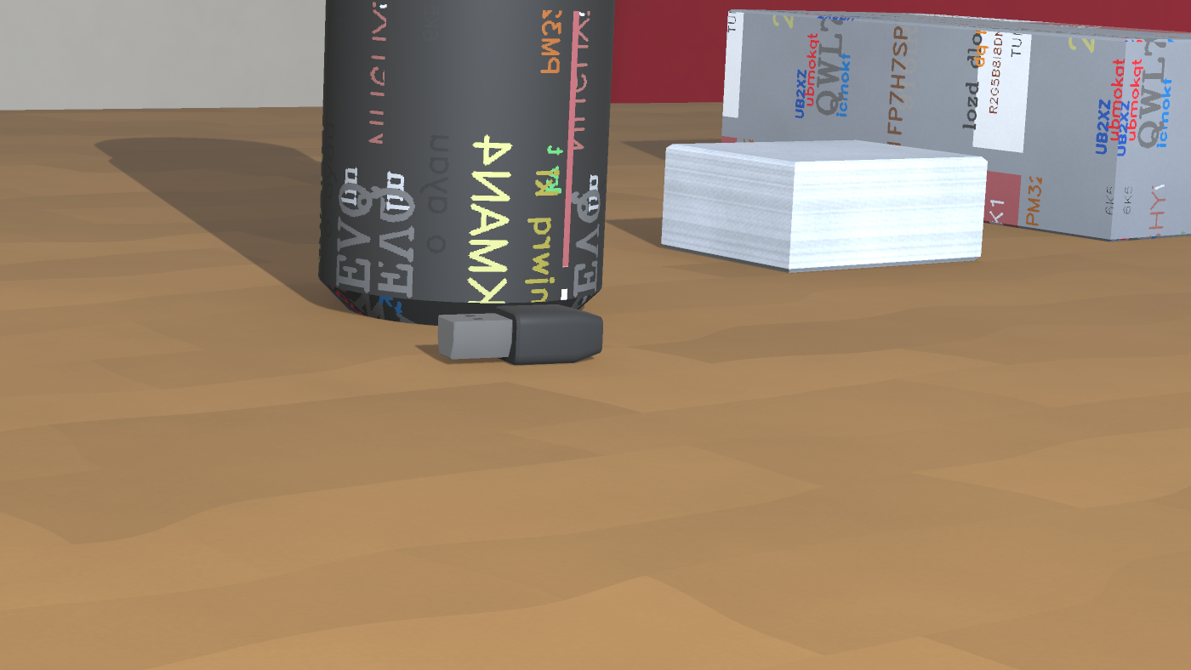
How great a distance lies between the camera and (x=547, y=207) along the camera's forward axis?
49.8 centimetres

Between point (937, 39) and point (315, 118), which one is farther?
point (315, 118)

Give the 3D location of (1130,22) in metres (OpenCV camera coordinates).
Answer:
(0.772, -0.452, 3.527)

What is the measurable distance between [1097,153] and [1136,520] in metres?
0.36

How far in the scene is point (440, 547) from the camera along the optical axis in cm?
32.2

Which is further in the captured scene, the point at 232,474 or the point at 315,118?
the point at 315,118

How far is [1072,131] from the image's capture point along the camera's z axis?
71.2 cm

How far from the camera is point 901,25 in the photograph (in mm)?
760

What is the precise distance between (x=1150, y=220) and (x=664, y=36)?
3555 mm

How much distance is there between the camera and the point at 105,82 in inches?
144.30

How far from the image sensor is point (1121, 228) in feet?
2.32

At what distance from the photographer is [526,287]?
498 mm

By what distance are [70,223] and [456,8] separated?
0.636 feet

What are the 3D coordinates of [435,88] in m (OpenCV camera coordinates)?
(-0.032, -0.049, 0.488)

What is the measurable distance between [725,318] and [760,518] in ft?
0.61

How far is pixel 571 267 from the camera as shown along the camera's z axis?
50.5cm

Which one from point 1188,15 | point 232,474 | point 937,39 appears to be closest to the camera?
point 232,474
